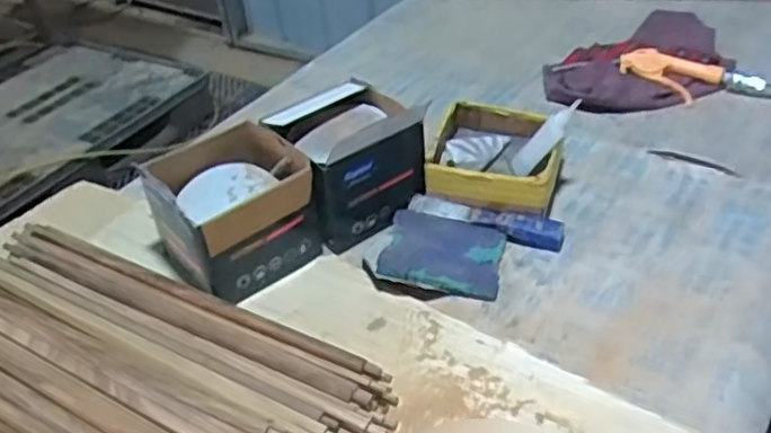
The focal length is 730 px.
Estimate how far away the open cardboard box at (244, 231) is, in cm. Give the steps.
Edge pixels: (160, 238), (312, 176)
Physical size ≈ 17.6 cm
Apparent size = √((312 - 160)² + (238 - 176)²) = 164 px
Depth = focal length · physical size / apparent size = 730 · 17.6 / 164 = 78.3 cm
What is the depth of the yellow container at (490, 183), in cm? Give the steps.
Edge pixels: (433, 147), (561, 170)
Physical size ≈ 15.0 cm
Apparent size = √((561 - 433)² + (170 - 147)²) = 130 px
Depth = focal length · physical size / apparent size = 730 · 15.0 / 130 = 84.2 cm
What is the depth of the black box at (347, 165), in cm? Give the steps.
Edge pixels: (260, 120), (424, 191)
Physical size ≈ 20.0 cm
Apparent size = √((424 - 260)² + (191 - 120)²) = 179 px
Depth = focal length · physical size / apparent size = 730 · 20.0 / 179 = 81.6 cm
